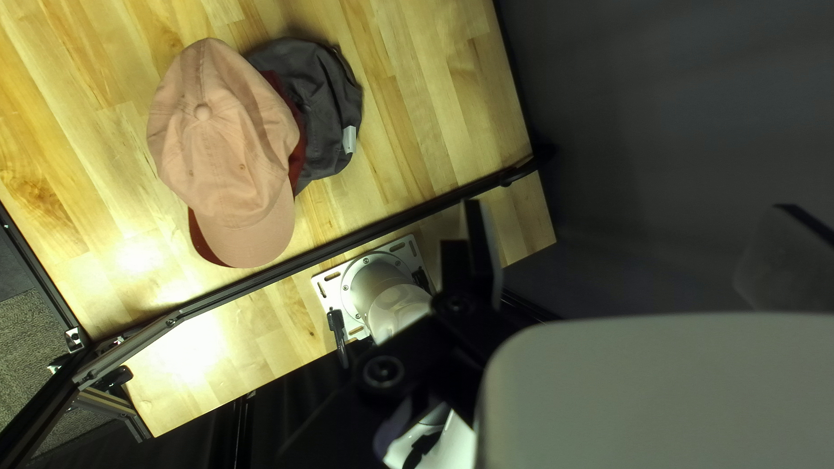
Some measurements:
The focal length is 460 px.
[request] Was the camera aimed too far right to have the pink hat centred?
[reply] yes
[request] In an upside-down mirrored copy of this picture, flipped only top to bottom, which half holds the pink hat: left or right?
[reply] left
